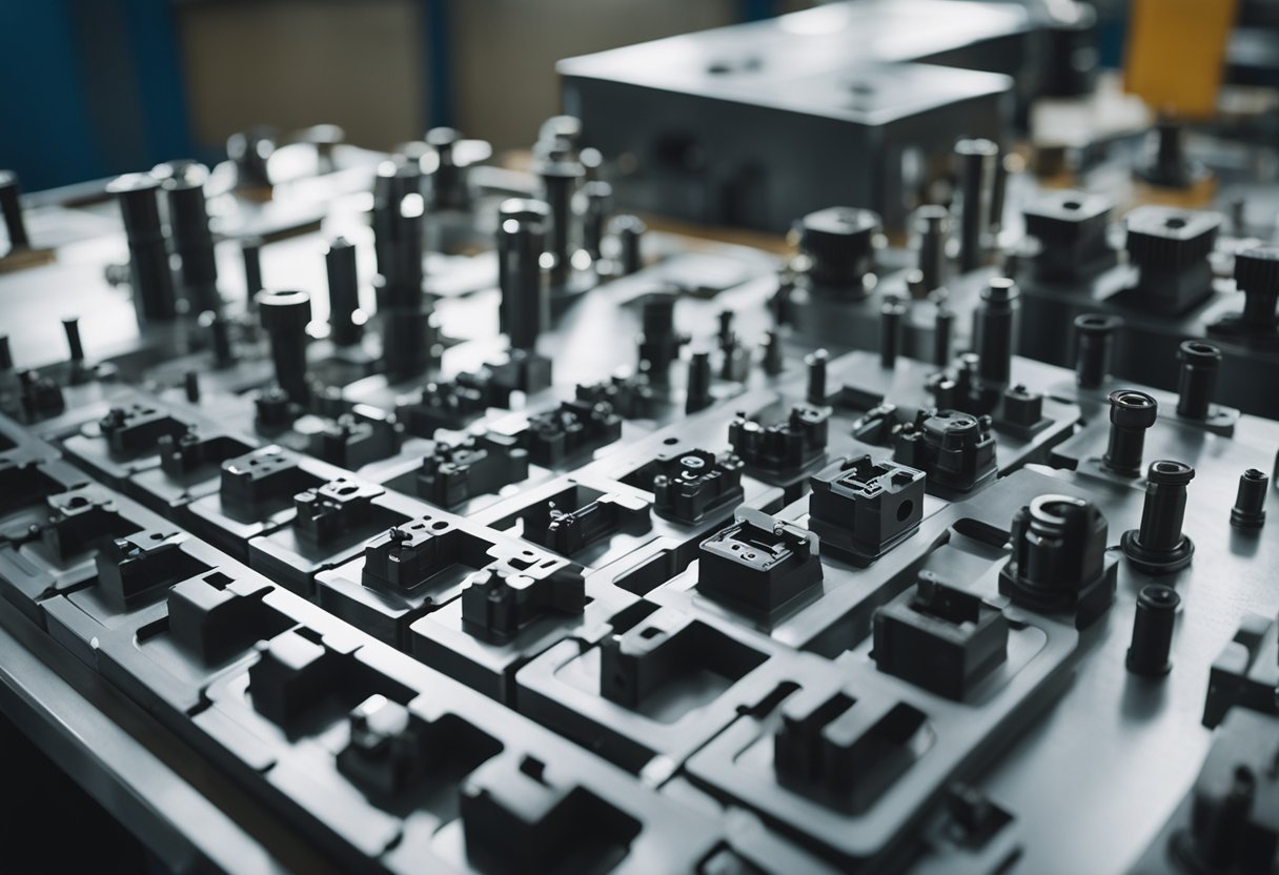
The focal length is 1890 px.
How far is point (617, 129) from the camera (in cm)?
138.6
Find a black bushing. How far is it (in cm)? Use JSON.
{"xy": [1059, 560], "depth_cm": 74.1}
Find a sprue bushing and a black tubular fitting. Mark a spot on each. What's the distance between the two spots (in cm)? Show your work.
Sprue bushing: pixel (1161, 521), depth ~ 78.3 cm
Black tubular fitting: pixel (146, 246), depth ~ 108.5 cm
Gap across the image ~ 52.0 cm
Depth gap = 108.5 - 78.3 = 30.2 cm
Straight-line distance = sqrt(gap across the image**2 + depth gap**2) = sqrt(52.0**2 + 30.2**2) = 60.1 cm
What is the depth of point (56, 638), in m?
0.784
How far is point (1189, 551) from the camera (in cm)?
79.6
